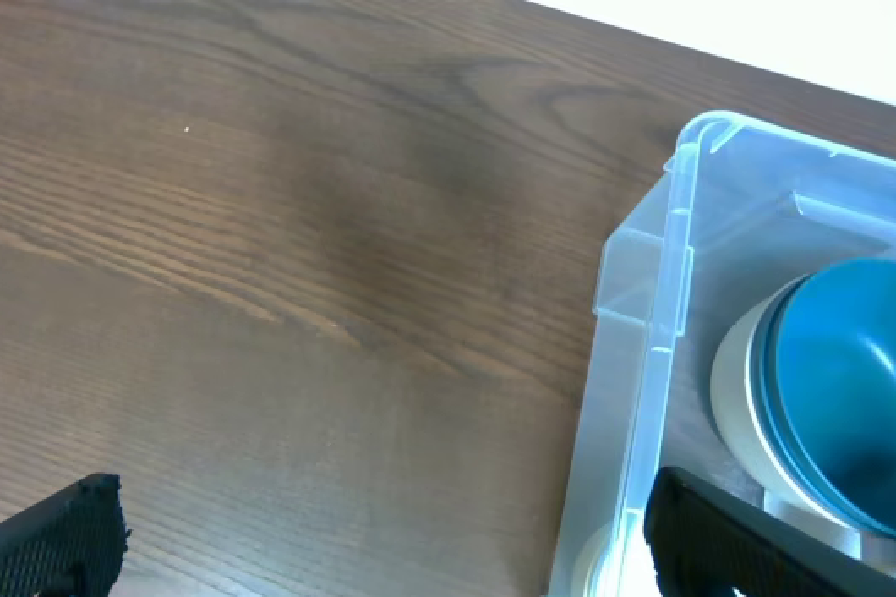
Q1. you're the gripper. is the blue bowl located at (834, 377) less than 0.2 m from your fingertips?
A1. No.

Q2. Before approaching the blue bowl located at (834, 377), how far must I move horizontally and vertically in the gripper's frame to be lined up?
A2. Right: 0.322 m / down: 0.140 m.

